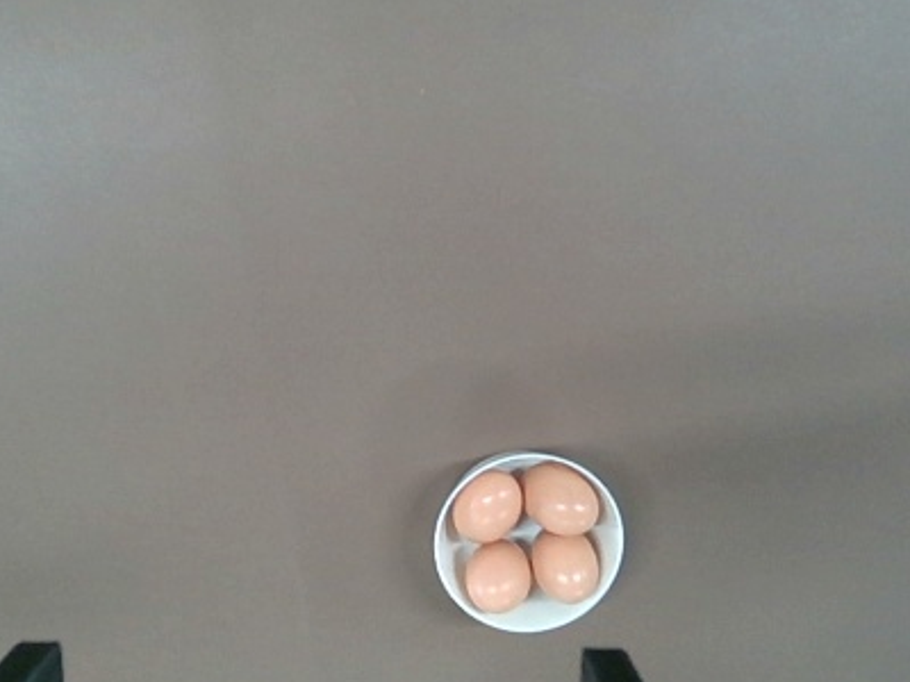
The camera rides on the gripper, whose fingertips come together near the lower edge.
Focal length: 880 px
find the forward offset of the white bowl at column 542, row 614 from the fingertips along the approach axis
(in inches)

The white bowl at column 542, row 614 is 15.0 in ahead.

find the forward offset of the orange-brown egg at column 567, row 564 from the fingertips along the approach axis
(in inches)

The orange-brown egg at column 567, row 564 is 14.4 in ahead.

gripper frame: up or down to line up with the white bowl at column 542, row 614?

It's down in the gripper's frame.

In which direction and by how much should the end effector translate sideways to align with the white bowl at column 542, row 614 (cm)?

Something like 11.3 cm right.

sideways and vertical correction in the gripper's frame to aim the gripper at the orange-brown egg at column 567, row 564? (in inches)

It's 4.9 in right and 4.6 in down.

